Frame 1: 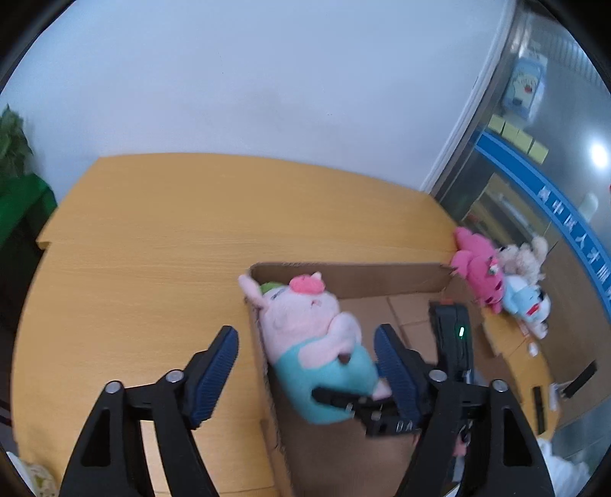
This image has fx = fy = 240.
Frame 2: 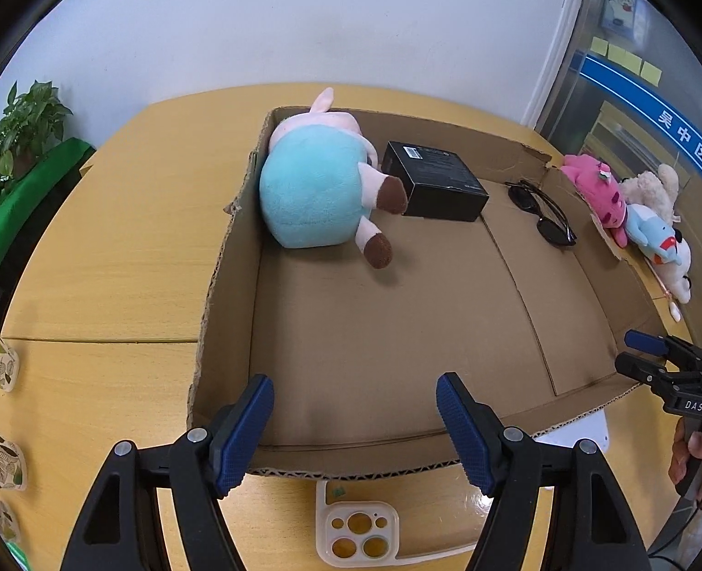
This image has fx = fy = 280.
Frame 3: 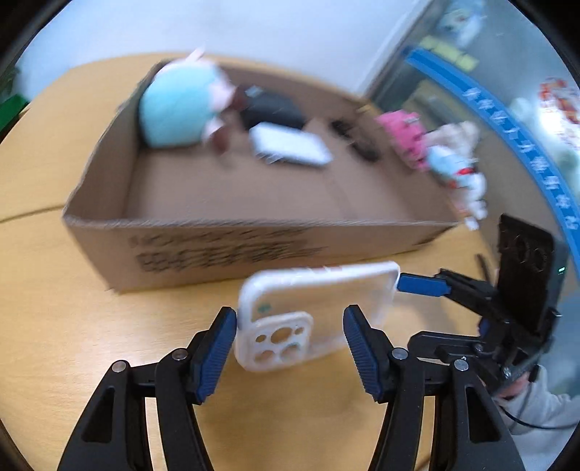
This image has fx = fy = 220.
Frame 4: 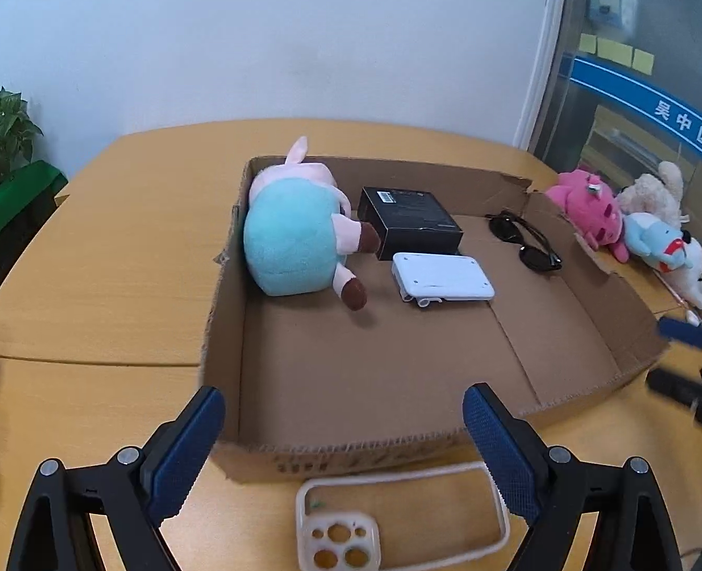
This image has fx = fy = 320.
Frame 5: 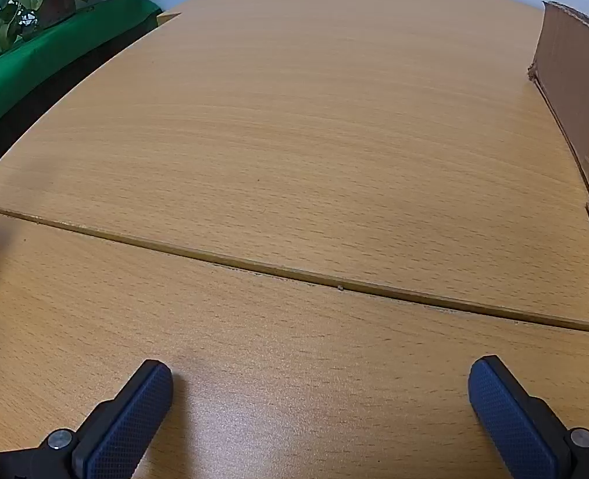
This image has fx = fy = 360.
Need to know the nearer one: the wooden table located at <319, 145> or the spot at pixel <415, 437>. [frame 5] The spot at pixel <415, 437>.
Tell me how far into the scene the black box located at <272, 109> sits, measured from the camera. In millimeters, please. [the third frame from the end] 283 mm.
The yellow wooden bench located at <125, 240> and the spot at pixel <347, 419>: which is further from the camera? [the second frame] The yellow wooden bench located at <125, 240>.
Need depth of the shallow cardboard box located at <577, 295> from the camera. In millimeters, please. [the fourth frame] 373 mm.
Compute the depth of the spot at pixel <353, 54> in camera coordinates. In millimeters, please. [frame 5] 260 mm.
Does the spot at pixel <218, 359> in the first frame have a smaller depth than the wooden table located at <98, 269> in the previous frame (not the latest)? Yes.
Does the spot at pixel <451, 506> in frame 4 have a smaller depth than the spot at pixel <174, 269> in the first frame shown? Yes.
